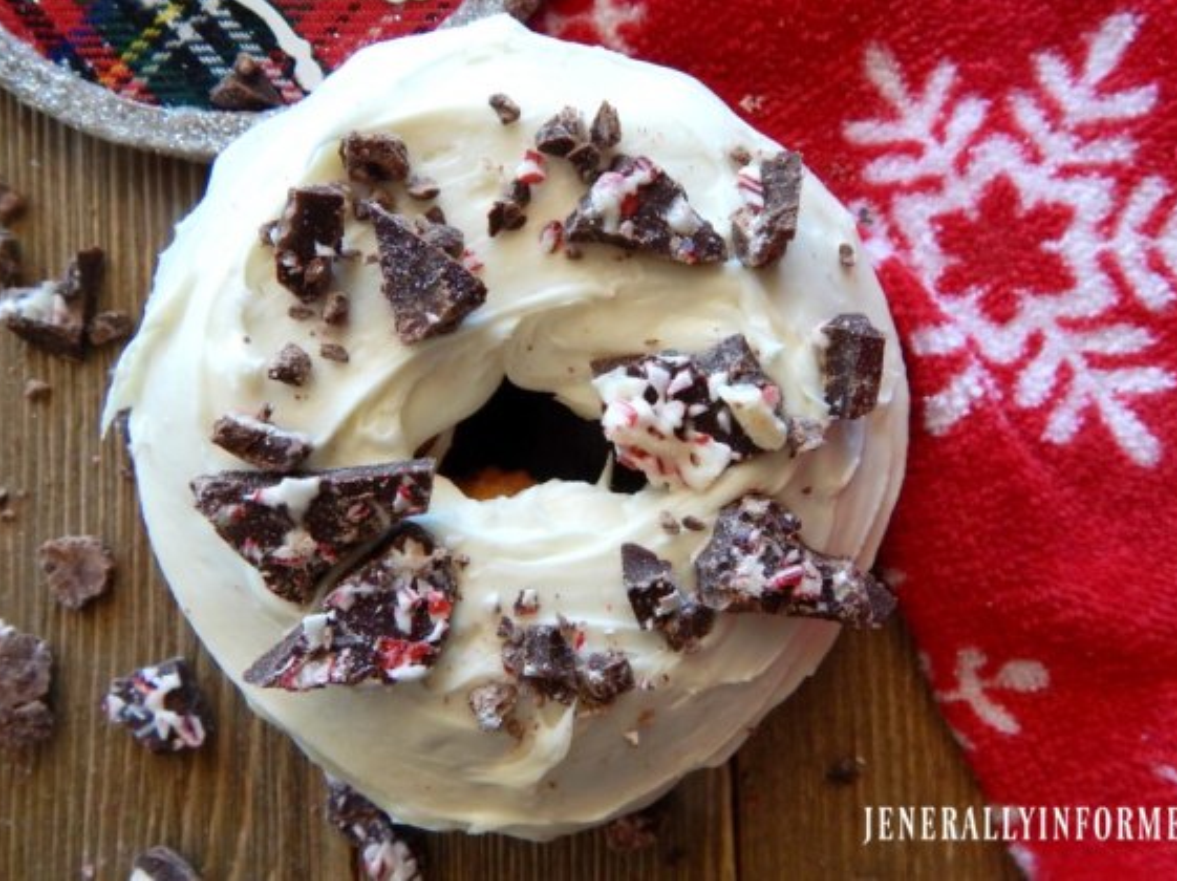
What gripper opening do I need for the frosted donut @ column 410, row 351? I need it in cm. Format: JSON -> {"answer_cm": 8.6}
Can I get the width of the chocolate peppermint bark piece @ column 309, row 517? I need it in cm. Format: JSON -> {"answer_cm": 1.3}
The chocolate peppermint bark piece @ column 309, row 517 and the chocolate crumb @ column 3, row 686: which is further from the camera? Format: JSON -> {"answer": "chocolate crumb"}
